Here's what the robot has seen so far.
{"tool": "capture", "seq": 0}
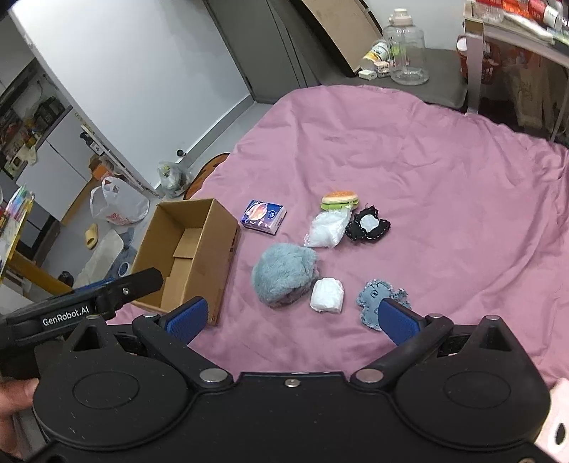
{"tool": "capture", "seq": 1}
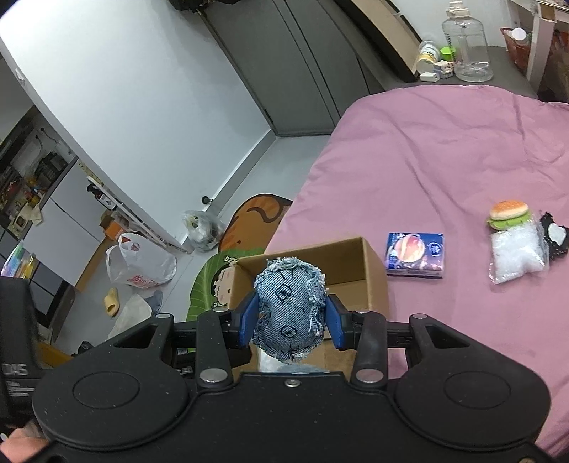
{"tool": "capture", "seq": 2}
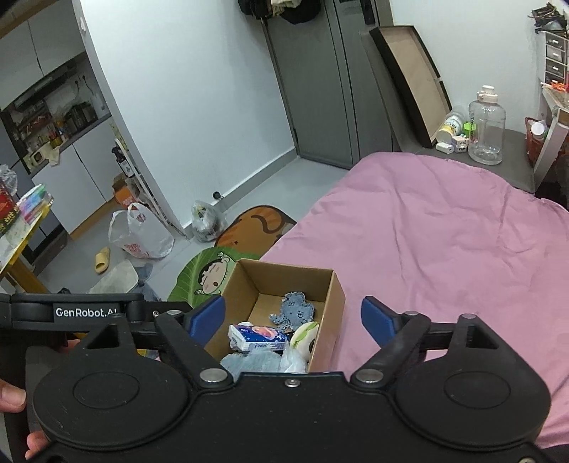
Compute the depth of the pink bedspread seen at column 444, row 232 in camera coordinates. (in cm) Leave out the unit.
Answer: 44.3
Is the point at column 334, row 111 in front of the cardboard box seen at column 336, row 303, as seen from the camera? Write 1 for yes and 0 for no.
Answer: 0
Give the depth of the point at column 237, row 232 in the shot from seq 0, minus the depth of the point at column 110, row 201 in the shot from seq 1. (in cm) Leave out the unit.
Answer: -70.6
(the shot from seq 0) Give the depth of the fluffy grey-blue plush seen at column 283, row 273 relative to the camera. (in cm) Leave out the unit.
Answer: 34.5
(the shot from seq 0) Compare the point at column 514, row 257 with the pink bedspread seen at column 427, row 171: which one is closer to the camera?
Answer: point at column 514, row 257
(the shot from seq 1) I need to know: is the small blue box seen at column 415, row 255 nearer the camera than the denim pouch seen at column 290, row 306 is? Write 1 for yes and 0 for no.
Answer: 0
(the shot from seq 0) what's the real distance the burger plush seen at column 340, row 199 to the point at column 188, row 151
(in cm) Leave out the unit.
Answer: 135.0
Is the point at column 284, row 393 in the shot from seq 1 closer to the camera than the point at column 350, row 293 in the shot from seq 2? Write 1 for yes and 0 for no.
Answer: 1
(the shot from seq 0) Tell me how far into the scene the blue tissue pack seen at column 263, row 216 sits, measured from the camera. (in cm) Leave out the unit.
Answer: 47.0
